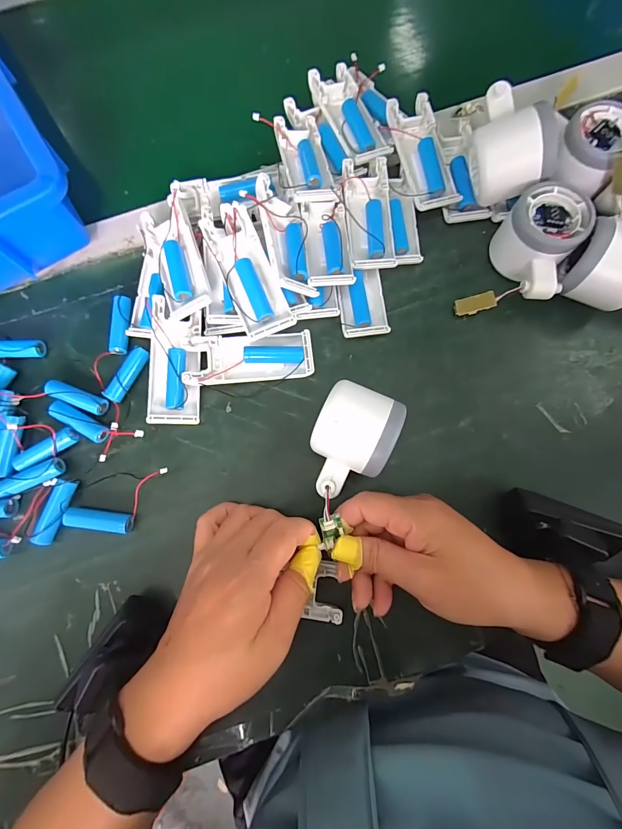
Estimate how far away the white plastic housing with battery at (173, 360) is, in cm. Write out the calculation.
Endpoints: (163, 297), (160, 425)
Physical span ≈ 10.5 cm
Span in pixels = √((163 - 160)² + (425 - 297)²) = 128 px
Focal length ≈ 350 px
Distance from the camera = focal length × physical span / span in pixels = 350 × 10.5 / 128 = 28.7 cm
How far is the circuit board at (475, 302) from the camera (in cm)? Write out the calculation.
Endpoints: (453, 310), (497, 298)
Physical span ≈ 3.9 cm
Span in pixels = √((497 - 453)² + (310 - 298)²) = 46 px
Distance from the camera = focal length × physical span / span in pixels = 350 × 3.9 / 46 = 29.7 cm
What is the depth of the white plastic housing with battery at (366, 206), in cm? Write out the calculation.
Endpoints: (350, 160), (361, 269)
Physical span ≈ 9.6 cm
Span in pixels = √((361 - 350)² + (269 - 160)²) = 110 px
Distance from the camera = focal length × physical span / span in pixels = 350 × 9.6 / 110 = 30.5 cm
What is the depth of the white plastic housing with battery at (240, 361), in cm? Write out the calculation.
Endpoints: (182, 374), (314, 366)
Physical span ≈ 11.0 cm
Span in pixels = √((314 - 182)² + (374 - 366)²) = 132 px
Distance from the camera = focal length × physical span / span in pixels = 350 × 11.0 / 132 = 29.2 cm
